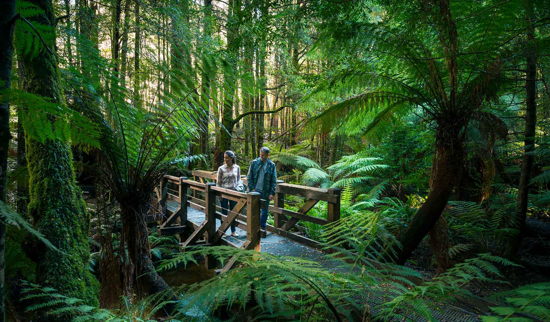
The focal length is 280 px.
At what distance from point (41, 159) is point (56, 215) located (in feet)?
1.45

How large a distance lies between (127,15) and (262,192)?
5.79m

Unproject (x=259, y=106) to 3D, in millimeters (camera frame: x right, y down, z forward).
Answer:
(-760, -2672, 13672)

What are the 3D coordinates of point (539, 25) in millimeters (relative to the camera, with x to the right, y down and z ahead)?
(2235, -1146, 2371)

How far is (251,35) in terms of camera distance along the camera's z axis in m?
5.90

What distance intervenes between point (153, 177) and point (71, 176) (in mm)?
620

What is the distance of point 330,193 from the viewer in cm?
431

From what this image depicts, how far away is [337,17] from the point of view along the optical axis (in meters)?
3.52

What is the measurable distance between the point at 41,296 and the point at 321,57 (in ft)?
12.4

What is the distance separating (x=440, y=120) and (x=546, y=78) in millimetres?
1727

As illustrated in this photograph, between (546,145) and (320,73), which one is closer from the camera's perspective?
(546,145)

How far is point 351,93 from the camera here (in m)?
4.89

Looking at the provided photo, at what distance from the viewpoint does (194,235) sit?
5.30m

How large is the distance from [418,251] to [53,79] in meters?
5.87

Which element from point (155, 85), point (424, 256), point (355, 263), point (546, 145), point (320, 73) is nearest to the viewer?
point (355, 263)

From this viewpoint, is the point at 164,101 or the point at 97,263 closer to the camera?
the point at 164,101

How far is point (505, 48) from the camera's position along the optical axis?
10.3 ft

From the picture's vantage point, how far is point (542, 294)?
38.8 inches

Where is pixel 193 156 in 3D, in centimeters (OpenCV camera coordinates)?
(-101, -6, 345)

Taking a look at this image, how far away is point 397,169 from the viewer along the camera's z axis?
831 cm

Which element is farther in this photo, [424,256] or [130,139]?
[424,256]

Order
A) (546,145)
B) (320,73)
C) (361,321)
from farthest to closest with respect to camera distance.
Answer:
(320,73), (546,145), (361,321)

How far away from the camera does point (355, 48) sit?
345 centimetres
